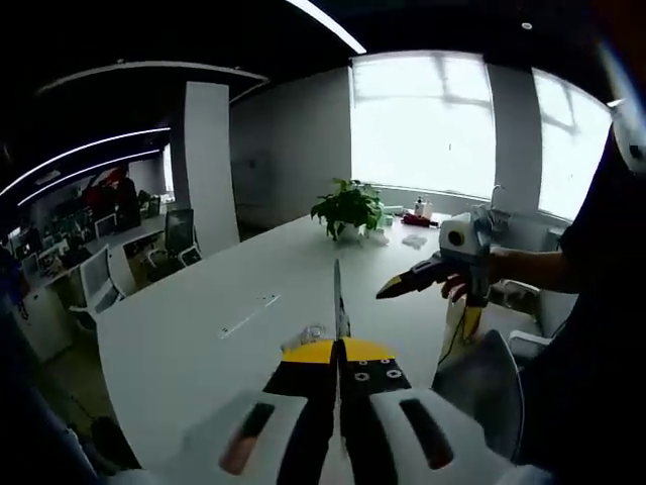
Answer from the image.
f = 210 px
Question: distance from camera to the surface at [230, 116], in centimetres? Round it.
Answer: 331

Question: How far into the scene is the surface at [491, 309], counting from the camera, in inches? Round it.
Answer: 38

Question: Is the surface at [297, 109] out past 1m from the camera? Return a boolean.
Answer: True

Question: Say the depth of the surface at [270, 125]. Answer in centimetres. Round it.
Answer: 294

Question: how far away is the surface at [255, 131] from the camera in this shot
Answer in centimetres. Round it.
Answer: 310

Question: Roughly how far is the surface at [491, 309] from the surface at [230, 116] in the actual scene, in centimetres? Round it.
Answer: 468

